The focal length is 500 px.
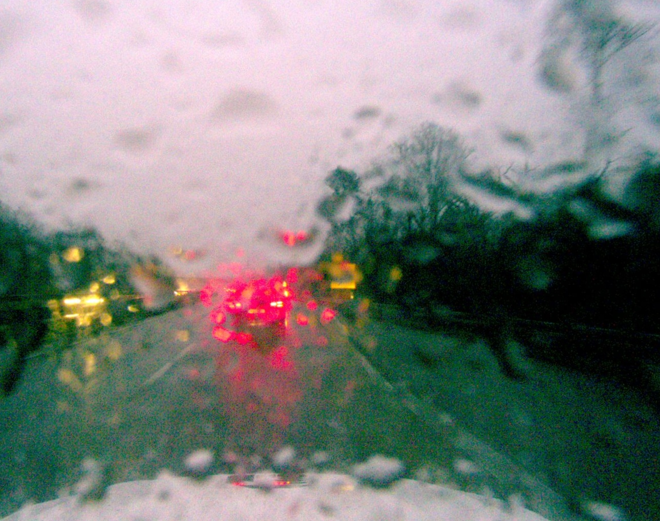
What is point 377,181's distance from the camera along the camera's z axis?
148 feet

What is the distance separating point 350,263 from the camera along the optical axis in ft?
151

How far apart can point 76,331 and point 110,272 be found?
964cm

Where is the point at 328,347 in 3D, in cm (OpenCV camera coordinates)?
(-18, 780, 4516)

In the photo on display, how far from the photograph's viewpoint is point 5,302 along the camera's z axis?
541 inches

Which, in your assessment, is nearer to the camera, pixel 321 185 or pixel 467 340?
pixel 467 340

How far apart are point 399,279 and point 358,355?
7.62 m

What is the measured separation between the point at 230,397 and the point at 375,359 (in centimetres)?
3925

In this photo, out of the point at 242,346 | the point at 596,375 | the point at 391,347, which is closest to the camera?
the point at 596,375

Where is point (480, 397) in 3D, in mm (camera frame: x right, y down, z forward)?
(2057, 1891, 7189)

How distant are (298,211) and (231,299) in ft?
105

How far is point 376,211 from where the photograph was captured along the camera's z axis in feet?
149

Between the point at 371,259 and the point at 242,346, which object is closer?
the point at 242,346

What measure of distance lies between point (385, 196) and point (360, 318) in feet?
35.8

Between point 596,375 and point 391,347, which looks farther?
point 391,347

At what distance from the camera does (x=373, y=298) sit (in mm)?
45592

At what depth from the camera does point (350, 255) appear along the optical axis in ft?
150

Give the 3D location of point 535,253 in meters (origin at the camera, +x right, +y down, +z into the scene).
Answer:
(11.20, -0.36, 29.48)

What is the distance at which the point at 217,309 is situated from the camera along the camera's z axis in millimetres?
13875

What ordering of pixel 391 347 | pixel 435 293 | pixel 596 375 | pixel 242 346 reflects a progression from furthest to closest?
1. pixel 391 347
2. pixel 435 293
3. pixel 242 346
4. pixel 596 375

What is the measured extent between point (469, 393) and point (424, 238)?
52002 millimetres

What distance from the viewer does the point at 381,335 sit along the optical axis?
1780 inches

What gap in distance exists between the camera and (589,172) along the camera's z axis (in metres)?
28.9
